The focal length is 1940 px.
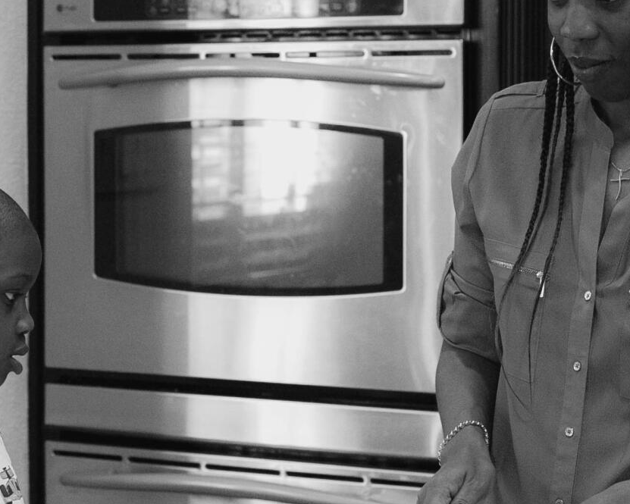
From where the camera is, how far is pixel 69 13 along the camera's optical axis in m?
3.03

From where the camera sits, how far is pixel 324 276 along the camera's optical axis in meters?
2.82

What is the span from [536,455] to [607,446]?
78 millimetres

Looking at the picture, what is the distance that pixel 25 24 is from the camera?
10.1ft

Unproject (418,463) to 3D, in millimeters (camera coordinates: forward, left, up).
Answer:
(2757, -148, -301)

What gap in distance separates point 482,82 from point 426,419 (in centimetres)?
48

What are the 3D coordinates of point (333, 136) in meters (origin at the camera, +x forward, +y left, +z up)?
(2.80, -0.03, 0.17)

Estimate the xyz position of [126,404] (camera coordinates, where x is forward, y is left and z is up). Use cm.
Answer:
(299, 29, -24)

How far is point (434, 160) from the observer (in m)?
2.71

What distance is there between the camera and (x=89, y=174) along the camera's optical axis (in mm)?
3021

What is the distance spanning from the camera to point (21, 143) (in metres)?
3.08

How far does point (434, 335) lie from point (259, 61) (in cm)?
48

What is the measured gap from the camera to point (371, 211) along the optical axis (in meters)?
2.78

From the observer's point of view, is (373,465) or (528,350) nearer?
(528,350)

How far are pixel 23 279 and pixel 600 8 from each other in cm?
58

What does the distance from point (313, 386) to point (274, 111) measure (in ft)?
1.33

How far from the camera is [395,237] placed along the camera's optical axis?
2762mm

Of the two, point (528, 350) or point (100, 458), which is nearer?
point (528, 350)

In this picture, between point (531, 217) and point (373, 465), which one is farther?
point (373, 465)

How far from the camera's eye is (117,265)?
3.01 metres

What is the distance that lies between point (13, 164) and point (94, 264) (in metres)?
0.21
